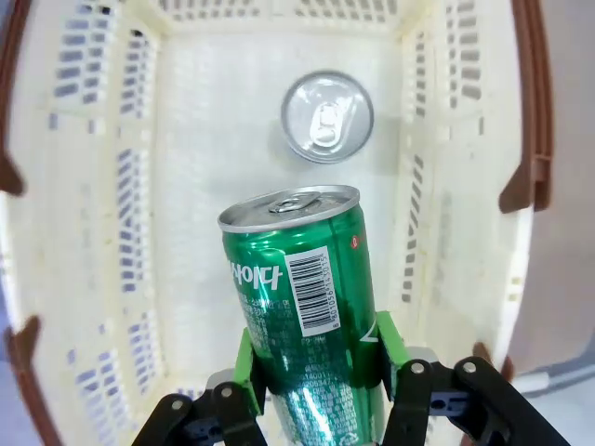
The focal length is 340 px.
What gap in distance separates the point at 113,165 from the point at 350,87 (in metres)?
0.178

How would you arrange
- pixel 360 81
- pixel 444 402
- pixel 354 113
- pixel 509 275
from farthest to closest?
pixel 360 81 > pixel 354 113 > pixel 509 275 > pixel 444 402

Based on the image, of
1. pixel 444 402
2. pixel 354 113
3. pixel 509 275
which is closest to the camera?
pixel 444 402

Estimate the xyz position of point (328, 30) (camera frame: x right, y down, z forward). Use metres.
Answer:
(0.027, -0.183, 0.272)

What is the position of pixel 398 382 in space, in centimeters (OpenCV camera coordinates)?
(3.0, 4.7, 9.3)

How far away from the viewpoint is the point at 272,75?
28.4cm

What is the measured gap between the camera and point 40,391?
12.8 cm

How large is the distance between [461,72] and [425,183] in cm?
9.0

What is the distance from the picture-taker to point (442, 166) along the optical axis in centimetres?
20.4

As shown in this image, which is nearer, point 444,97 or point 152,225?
point 444,97

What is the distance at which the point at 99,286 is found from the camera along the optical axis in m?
0.207

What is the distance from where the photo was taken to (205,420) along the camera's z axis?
0.090m

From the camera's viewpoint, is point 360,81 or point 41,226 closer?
point 41,226

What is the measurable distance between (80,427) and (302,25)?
0.361 meters

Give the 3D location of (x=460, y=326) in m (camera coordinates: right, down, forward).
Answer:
(0.089, 0.054, 0.165)

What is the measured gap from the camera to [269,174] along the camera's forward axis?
30.0cm

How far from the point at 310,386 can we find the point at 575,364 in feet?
1.646

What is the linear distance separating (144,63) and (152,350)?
0.884 ft

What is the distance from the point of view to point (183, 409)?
0.090m

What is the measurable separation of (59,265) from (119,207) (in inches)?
3.48

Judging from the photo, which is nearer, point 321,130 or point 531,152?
point 531,152

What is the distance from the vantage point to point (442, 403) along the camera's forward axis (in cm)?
9.2

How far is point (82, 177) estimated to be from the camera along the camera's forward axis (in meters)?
0.184
